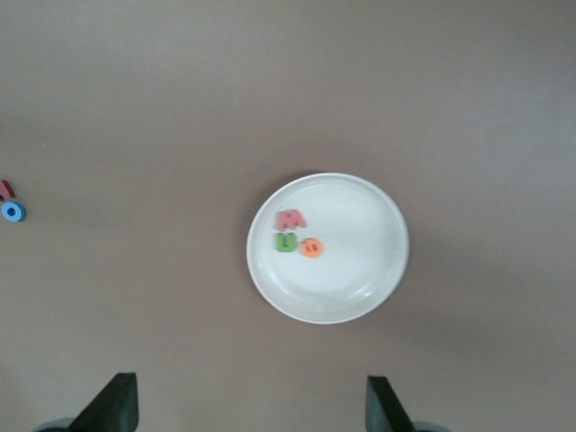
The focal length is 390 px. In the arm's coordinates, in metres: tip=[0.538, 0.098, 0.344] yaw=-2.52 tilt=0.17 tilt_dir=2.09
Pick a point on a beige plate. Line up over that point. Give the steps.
Beige plate: at (359, 286)
Going straight down, the gripper lands at: (273, 215)
Offset right in the image ≈ 0.111 m
Offset up in the image ≈ -0.099 m
Image right, in the arm's axes = (cos(yaw), sin(yaw)) = (cos(-2.52), sin(-2.52)) = (-0.813, -0.582)
Image up, in the arm's axes = (-sin(yaw), cos(yaw)) = (0.582, -0.813)
Move = offset right × image right + offset up × image up = 0.111 × (-0.813, -0.582) + (-0.099) × (0.582, -0.813) = (-0.148, 0.016) m
Target = tip + move = (0.538, 0.098) + (-0.148, 0.016) = (0.390, 0.114) m
Distance to move = √((-0.148)² + 0.016²) = 0.149 m
Lined up before moving (within 0.02 m)? 0.149 ≥ 0.02, so no
